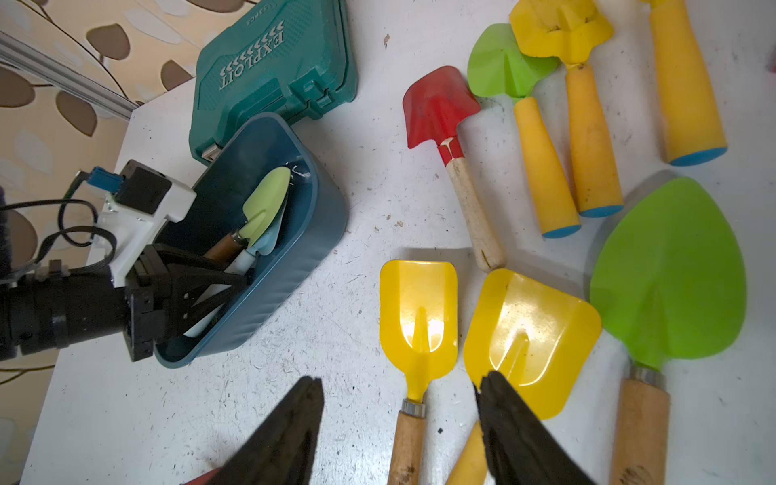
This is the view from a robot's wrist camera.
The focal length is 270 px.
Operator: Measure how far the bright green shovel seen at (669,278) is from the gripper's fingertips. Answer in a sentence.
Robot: The gap from the gripper tips to the bright green shovel seen at (669,278) is around 7.4 inches.
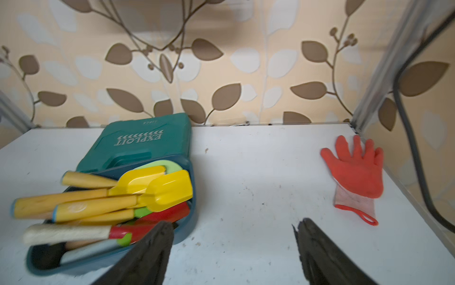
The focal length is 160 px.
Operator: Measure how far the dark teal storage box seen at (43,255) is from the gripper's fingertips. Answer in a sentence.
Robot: The gap from the gripper tips to the dark teal storage box seen at (43,255) is around 13.8 inches.
